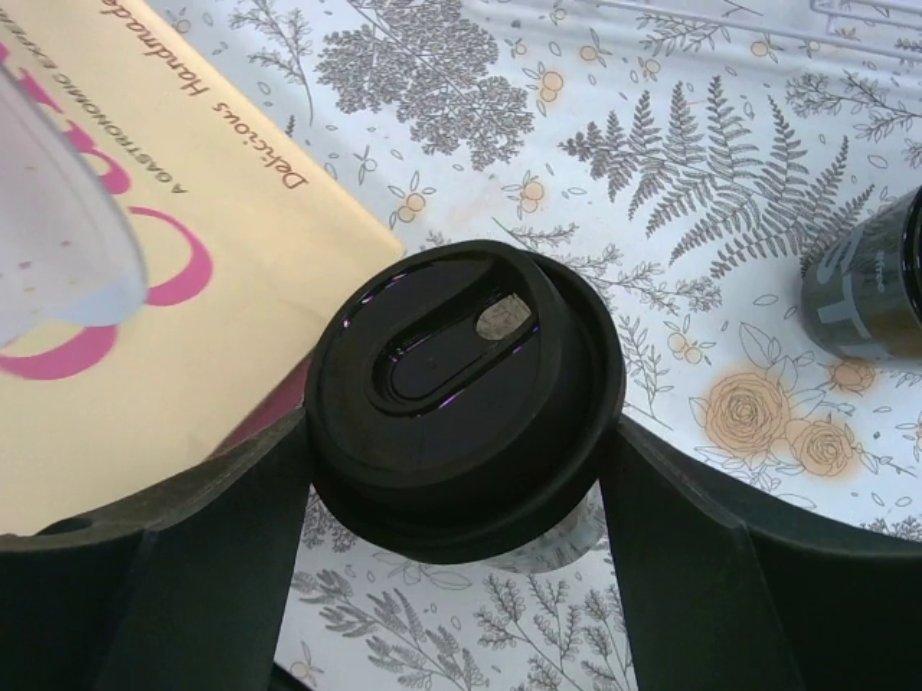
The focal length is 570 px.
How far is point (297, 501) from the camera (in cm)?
13.0
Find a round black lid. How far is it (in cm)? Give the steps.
Pixel: (453, 435)
Edge pixels: (406, 554), (512, 248)
Size in the image = √((512 - 406)² + (554 - 248)²) = 324 px
Physical size ≈ 7.7 cm
Distance from the camera = focal length × physical size / size in the image = 570 × 7.7 / 324 = 13.5 cm
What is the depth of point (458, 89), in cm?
29.6
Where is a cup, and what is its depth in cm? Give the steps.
Pixel: (862, 288)
Edge pixels: (861, 223), (861, 357)
Size in the image = 357 - 223 = 134 px
Physical size ≈ 5.6 cm
Distance from the camera = focal length × physical size / size in the image = 570 × 5.6 / 134 = 23.8 cm
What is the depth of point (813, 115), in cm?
28.7
